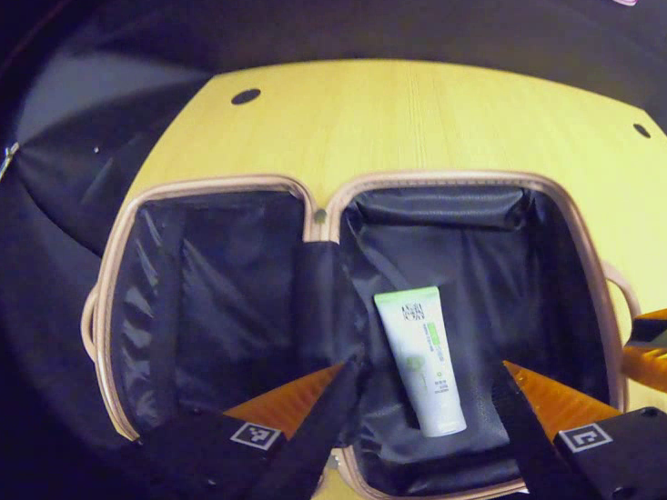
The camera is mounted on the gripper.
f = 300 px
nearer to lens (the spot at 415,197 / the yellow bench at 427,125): The spot at 415,197.
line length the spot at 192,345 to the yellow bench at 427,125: 40.2 cm.
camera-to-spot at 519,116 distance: 34.5 cm.
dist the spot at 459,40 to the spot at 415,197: 38.1 cm.
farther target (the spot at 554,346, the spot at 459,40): The spot at 459,40.
